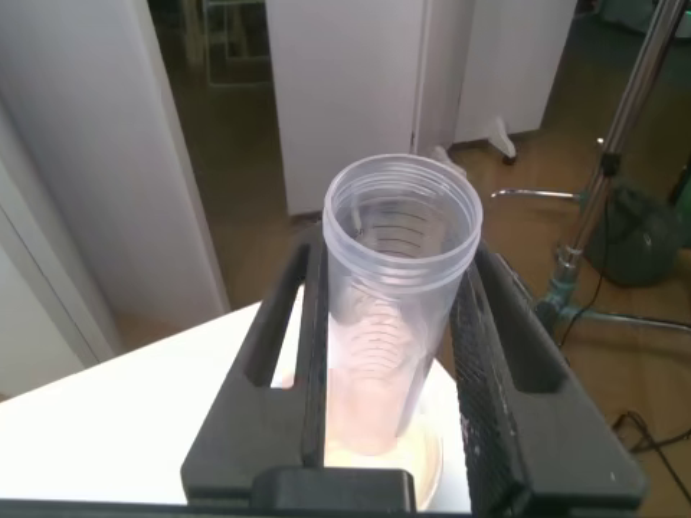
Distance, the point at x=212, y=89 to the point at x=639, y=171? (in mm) Approx. 1883 mm
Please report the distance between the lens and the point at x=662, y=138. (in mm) Approx. 1914 mm
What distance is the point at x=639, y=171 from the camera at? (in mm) Approx. 1738 mm
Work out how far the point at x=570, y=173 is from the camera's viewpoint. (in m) Approx. 1.698 m
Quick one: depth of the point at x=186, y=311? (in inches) Approx. 45.0 in
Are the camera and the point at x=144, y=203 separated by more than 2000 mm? Nope
